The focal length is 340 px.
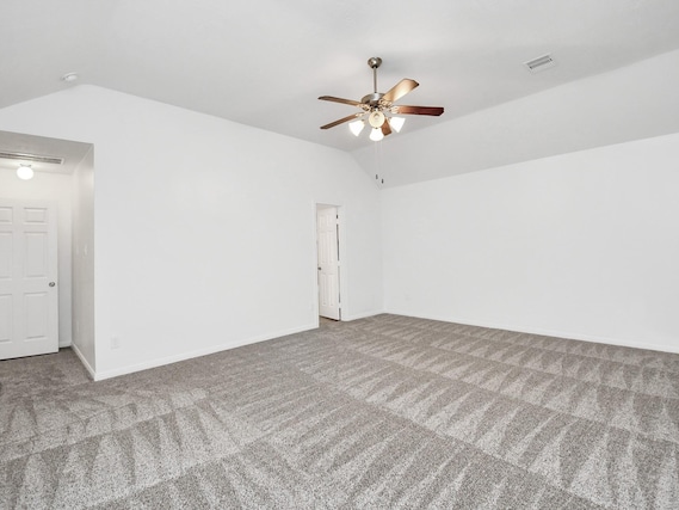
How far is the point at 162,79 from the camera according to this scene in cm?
339

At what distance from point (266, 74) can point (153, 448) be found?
3340mm

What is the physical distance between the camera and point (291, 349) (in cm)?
448

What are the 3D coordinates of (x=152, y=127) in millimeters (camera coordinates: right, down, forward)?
(-2185, -1488, 3882)

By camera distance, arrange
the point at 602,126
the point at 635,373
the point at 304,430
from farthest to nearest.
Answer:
the point at 602,126
the point at 635,373
the point at 304,430

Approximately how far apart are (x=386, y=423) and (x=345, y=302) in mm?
3682

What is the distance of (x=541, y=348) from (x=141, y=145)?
5.50 metres

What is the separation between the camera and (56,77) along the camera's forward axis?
296 centimetres

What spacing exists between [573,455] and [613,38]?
3.37m

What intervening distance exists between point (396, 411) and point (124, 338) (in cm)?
300

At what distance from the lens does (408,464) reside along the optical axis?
206cm

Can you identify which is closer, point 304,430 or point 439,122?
point 304,430

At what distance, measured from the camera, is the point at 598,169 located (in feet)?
14.8

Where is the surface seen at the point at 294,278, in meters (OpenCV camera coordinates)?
(-0.72, 0.38, 5.32)

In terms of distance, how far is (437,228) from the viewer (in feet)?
20.3

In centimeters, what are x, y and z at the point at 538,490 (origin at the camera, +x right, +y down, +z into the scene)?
(109, 128, 184)

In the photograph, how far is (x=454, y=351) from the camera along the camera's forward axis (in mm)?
4319

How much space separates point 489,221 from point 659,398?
3192mm

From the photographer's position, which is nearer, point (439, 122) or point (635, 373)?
point (635, 373)

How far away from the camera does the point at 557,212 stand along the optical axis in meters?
4.85

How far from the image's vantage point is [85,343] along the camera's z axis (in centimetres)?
400

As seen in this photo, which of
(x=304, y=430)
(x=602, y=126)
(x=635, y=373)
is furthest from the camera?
(x=602, y=126)

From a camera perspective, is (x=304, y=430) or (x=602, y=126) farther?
(x=602, y=126)
